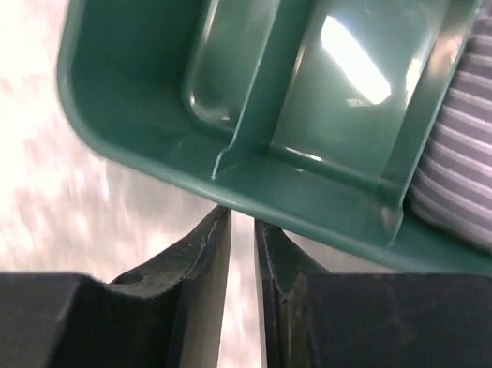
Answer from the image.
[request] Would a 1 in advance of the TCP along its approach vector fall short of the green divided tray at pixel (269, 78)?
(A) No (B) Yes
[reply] B
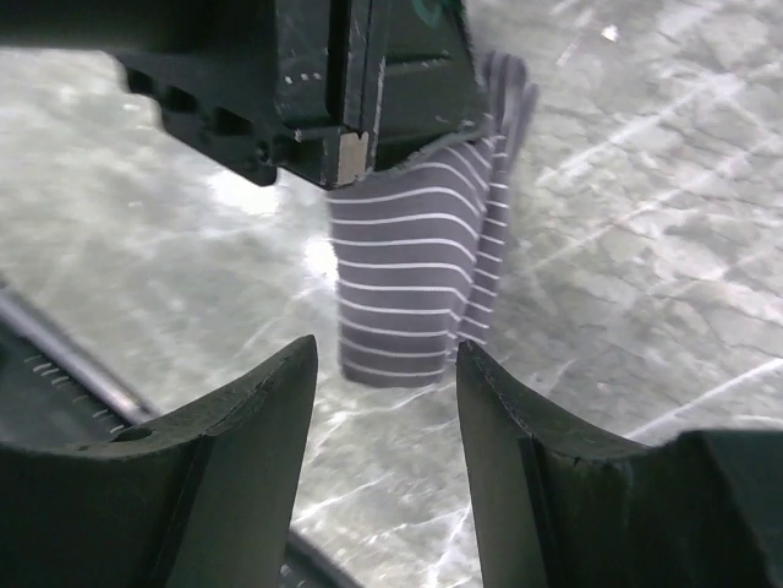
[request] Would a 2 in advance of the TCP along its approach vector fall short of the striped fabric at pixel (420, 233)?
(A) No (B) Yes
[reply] A
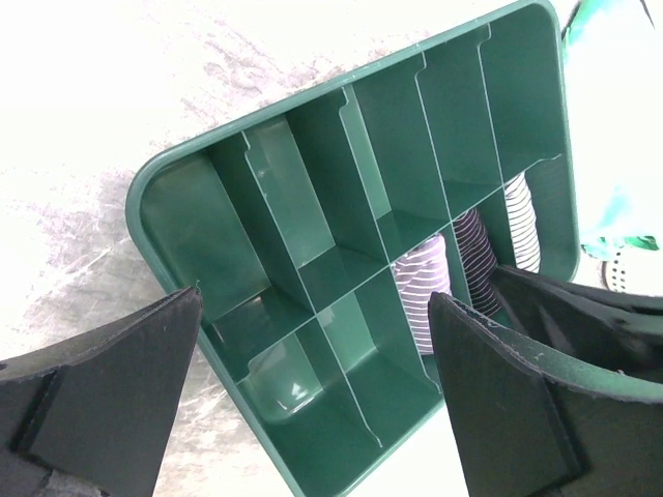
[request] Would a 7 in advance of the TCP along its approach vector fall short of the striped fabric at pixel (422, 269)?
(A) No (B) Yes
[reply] A
